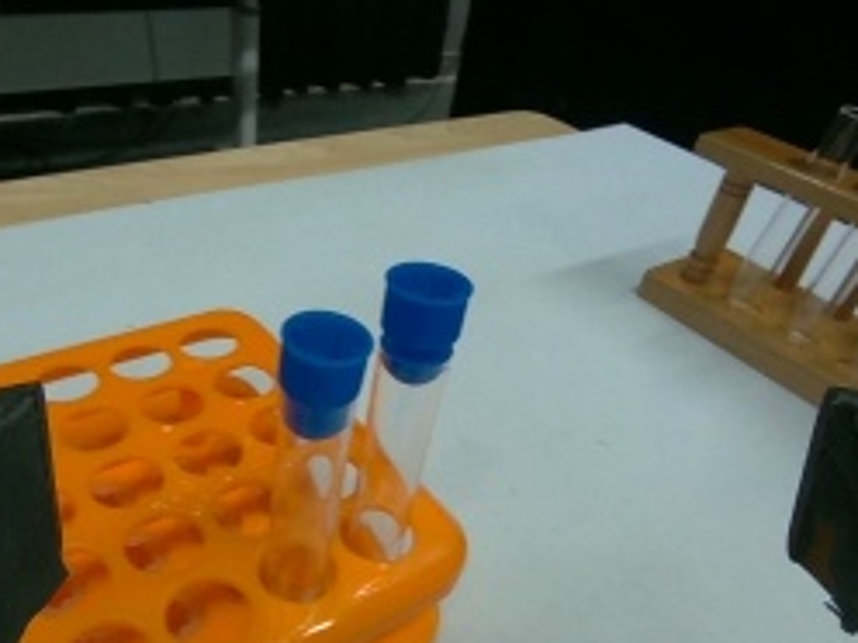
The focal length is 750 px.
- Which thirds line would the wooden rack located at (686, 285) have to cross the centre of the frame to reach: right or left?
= left
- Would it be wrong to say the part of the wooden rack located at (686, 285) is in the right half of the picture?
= no
